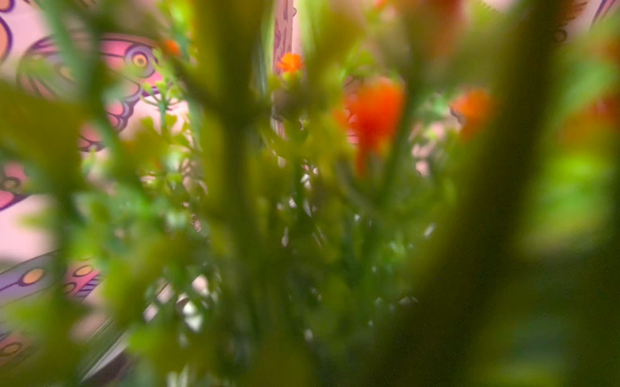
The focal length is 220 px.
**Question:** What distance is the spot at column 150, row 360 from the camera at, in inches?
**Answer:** Roughly 2.6 inches

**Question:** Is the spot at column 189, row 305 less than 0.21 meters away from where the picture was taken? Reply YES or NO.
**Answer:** YES

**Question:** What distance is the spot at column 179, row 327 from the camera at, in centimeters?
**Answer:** Roughly 8.1 centimeters

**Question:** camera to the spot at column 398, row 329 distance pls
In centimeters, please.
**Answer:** Roughly 8.8 centimeters

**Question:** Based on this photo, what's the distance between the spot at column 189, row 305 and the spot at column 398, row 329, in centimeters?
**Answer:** Roughly 9.5 centimeters

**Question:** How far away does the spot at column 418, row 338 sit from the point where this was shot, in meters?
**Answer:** Roughly 0.084 meters

